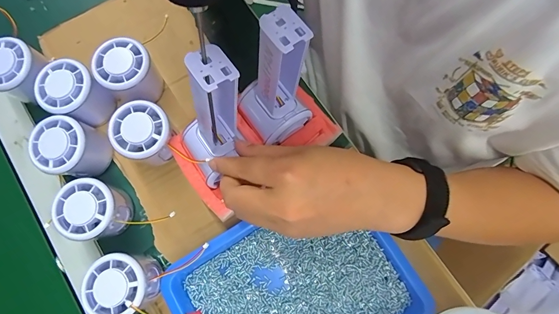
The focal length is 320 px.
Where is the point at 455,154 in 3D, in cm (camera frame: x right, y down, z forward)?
(18.5, -0.3, 35.2)

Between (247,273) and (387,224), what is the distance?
0.151 metres

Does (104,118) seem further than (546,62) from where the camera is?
Yes

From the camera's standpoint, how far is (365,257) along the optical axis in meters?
0.330

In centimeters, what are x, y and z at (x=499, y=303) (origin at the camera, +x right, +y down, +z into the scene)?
(47.5, 31.9, 72.0)

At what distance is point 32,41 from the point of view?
38.0cm

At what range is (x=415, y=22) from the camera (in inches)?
10.92

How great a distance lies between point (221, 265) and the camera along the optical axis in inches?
12.84

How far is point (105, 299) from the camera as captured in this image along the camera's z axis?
26.5 centimetres

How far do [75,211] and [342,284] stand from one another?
10.48 inches

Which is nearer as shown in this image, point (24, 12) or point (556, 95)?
point (556, 95)

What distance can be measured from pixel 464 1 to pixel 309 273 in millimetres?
266

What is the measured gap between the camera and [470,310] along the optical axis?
0.259 metres

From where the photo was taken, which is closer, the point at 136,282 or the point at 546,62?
the point at 546,62

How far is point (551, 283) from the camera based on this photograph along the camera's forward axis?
72.1cm

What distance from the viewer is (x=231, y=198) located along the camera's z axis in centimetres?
24.8

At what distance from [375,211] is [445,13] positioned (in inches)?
6.31

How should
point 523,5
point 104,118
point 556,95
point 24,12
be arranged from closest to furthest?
1. point 523,5
2. point 556,95
3. point 104,118
4. point 24,12

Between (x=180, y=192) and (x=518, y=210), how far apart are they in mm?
322

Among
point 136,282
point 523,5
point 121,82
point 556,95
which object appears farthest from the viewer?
point 121,82

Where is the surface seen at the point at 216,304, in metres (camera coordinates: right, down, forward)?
(-0.064, 0.149, 0.316)

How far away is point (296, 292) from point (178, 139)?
19.6 cm

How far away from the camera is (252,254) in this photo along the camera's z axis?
1.089 ft
